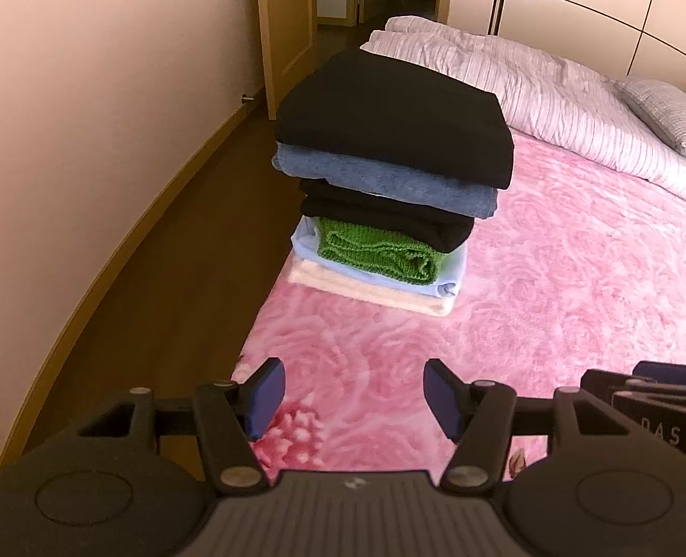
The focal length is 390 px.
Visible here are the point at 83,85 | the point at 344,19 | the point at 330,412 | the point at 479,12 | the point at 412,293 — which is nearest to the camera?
the point at 330,412

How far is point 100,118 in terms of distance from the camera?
0.96 m

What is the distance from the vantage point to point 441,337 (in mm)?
513

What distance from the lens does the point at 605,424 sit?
7.2 centimetres

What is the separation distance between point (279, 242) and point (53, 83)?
35.89 inches

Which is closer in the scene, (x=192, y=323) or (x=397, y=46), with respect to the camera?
(x=397, y=46)

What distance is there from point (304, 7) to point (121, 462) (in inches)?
90.40

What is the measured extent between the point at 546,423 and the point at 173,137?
1572 mm

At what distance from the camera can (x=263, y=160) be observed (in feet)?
5.25

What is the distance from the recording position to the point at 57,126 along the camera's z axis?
80.5cm

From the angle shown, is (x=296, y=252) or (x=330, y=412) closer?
(x=330, y=412)

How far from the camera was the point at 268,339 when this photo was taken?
49.4 cm

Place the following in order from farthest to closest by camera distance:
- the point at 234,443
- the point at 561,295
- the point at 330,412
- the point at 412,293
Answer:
the point at 561,295 > the point at 412,293 > the point at 330,412 > the point at 234,443

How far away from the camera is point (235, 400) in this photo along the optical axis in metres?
0.10

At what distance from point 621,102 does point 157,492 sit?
143.2 centimetres

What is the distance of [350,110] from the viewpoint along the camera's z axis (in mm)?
404

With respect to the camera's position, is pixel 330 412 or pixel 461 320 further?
pixel 461 320

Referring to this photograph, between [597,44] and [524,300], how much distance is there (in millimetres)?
2097

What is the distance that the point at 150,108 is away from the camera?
46.15 inches

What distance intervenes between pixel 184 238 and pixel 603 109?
56.70 inches

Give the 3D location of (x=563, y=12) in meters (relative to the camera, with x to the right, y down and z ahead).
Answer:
(1.216, -1.488, 1.528)

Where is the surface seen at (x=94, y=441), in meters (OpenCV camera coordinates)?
(-0.051, 0.033, 0.063)

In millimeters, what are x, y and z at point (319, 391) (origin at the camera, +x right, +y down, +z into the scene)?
(-29, 136, 453)
